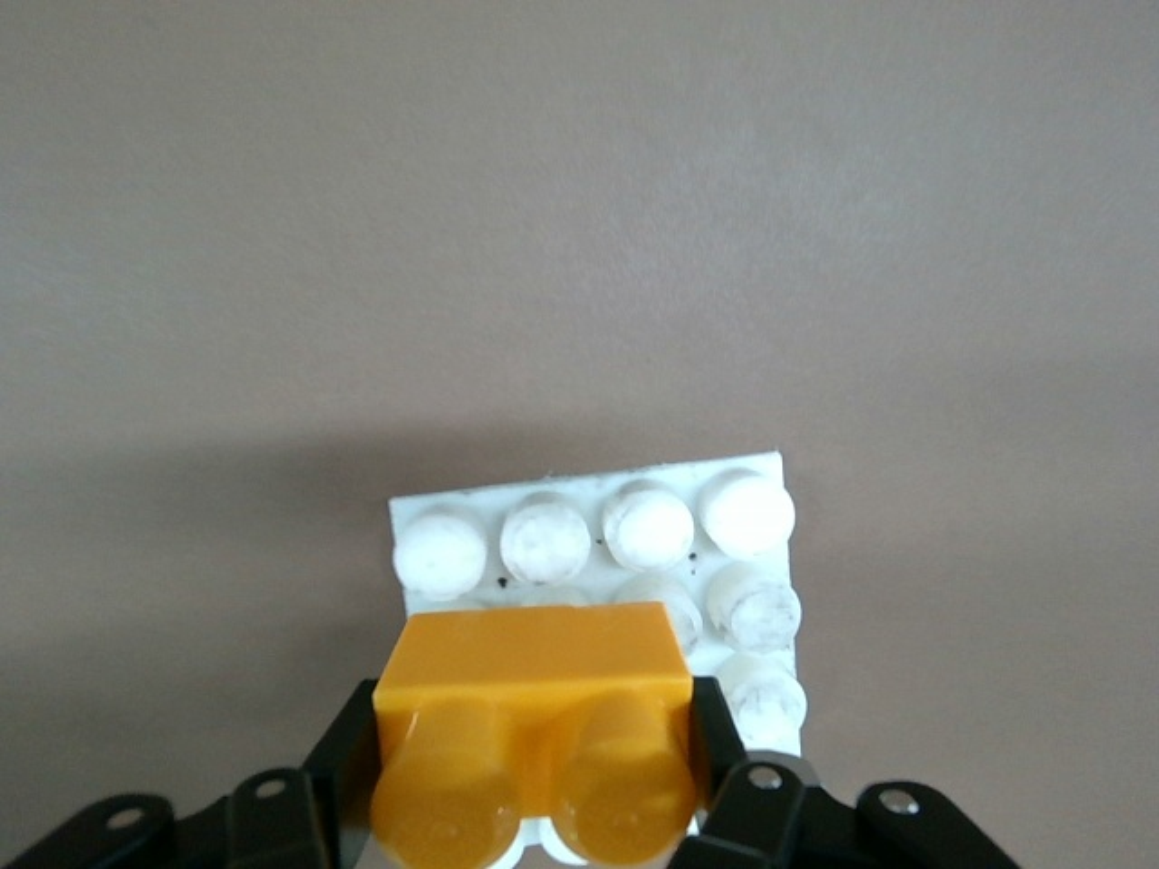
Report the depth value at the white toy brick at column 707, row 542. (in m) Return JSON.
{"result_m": 0.225}
